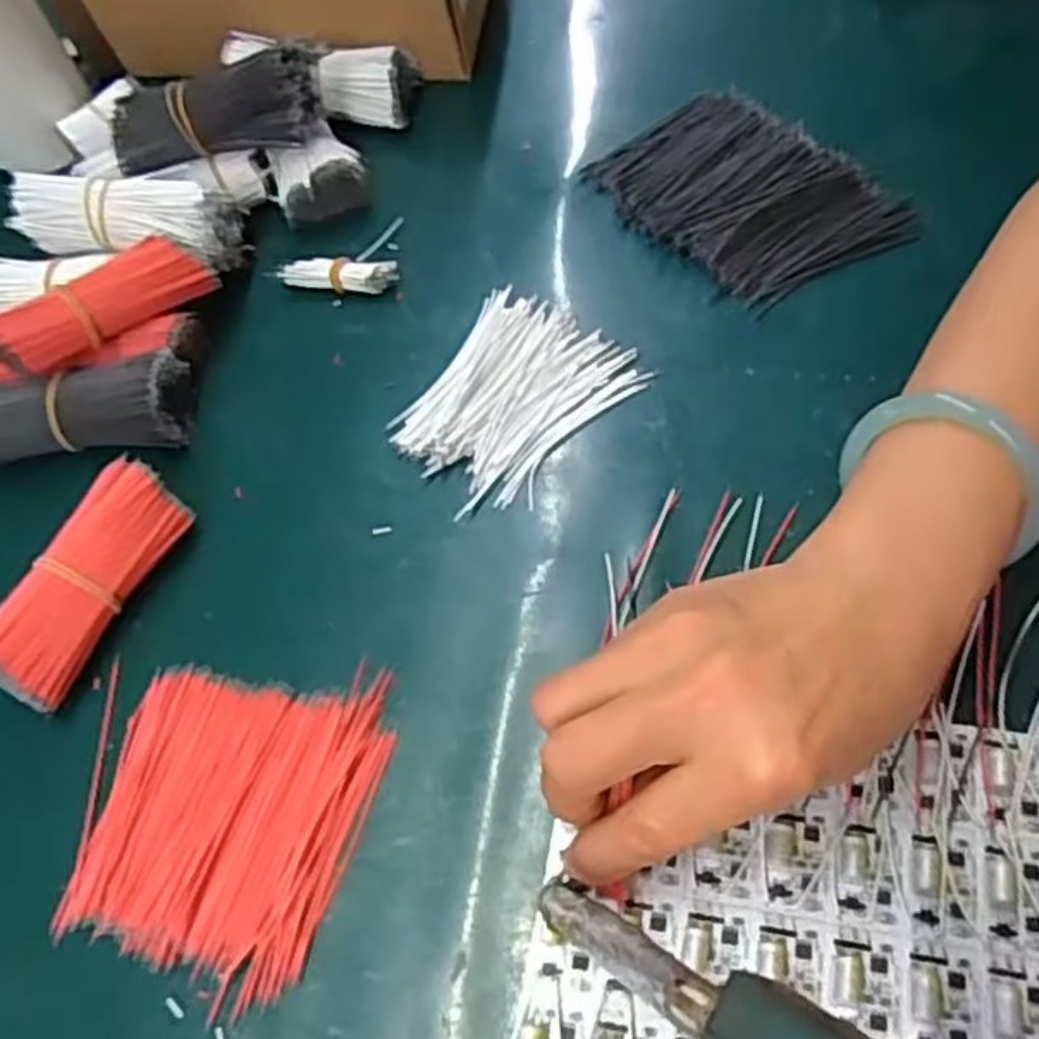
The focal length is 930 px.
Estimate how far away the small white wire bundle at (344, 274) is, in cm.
42.9
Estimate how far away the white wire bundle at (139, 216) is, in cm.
41.7
